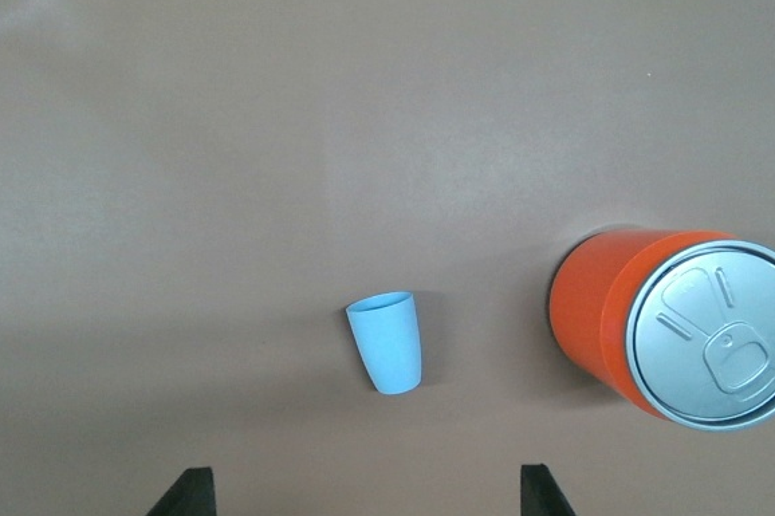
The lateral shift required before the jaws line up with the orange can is 10.3 inches to the right.
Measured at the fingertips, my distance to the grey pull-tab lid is 15.5 inches.
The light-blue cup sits 22.3 inches from the camera.
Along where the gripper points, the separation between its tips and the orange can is 10.7 inches.
